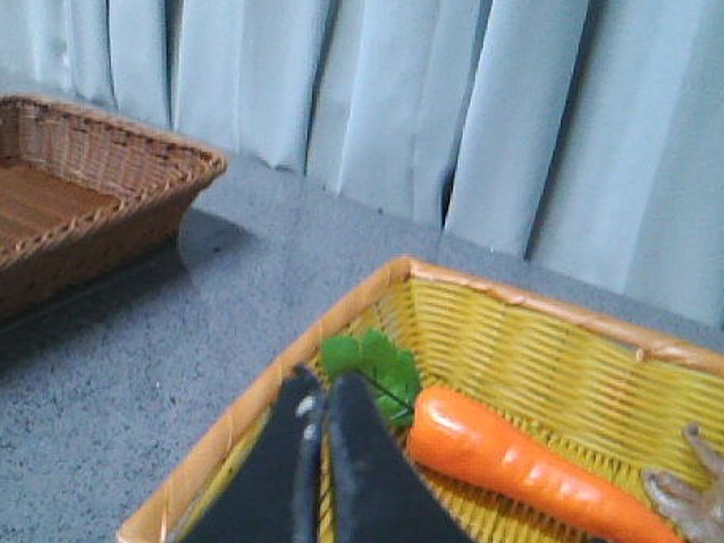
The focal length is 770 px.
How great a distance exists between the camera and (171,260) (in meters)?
0.586

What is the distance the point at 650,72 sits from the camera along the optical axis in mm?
596

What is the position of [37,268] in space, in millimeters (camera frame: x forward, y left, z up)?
(453, 193, 2)

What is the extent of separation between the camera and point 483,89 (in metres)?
0.646

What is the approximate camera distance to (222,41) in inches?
30.44

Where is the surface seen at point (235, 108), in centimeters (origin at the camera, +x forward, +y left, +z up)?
(79.4, 13.2, 17.0)

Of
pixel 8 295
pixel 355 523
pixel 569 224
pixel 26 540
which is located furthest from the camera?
pixel 569 224

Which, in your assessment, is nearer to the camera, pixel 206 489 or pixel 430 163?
pixel 206 489

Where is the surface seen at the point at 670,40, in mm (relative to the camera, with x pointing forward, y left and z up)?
(578, -227, 171)

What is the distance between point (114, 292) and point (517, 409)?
27.6cm

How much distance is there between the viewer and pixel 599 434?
1.488 feet

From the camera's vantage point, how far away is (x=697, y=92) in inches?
22.64

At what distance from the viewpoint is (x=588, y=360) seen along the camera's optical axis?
458 mm

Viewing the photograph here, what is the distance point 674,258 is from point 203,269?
37.2 cm

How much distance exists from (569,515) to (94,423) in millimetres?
240

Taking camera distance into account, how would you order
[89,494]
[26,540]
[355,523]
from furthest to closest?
[89,494] > [26,540] > [355,523]

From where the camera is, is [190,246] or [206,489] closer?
[206,489]

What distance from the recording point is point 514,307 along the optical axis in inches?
18.69

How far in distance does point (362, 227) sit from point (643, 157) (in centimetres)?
24.1

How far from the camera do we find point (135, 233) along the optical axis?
536mm

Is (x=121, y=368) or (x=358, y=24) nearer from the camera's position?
(x=121, y=368)

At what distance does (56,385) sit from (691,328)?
0.475 metres

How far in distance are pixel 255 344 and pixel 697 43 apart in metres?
0.378
